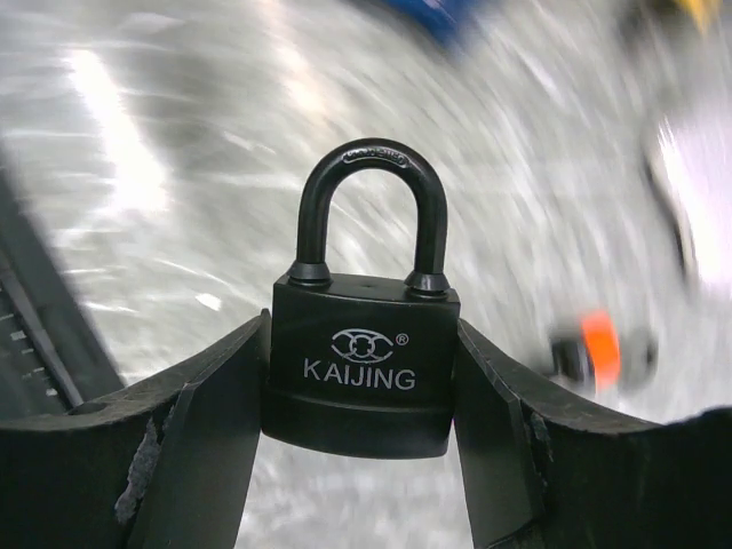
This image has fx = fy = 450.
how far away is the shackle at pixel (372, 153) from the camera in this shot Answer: 12.2 cm
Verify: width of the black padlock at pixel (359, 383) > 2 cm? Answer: yes
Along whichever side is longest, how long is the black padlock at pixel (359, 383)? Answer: 8.6 cm
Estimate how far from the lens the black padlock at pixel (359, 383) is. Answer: 12.1 cm
